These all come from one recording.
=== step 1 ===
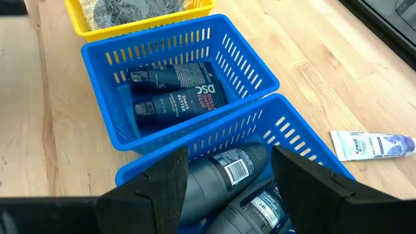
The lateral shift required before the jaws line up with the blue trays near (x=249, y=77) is 32 mm to the right.
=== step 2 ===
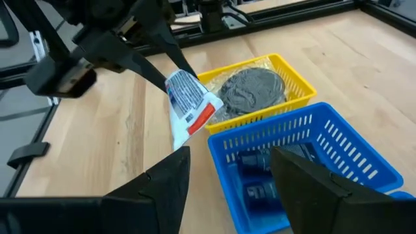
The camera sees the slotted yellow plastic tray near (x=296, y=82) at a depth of 296 mm.
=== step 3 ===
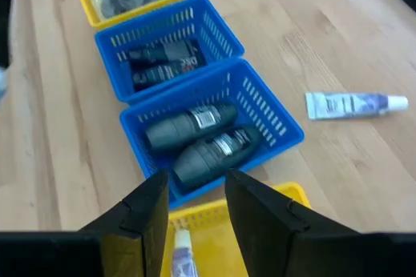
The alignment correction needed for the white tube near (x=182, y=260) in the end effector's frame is 1 mm to the left and 133 mm down.
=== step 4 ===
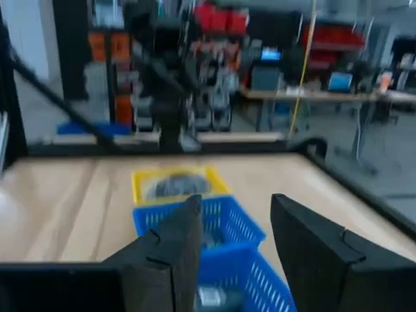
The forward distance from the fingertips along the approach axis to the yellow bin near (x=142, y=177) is 359 mm.
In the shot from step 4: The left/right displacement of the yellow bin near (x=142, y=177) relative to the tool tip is 128 mm to the left.
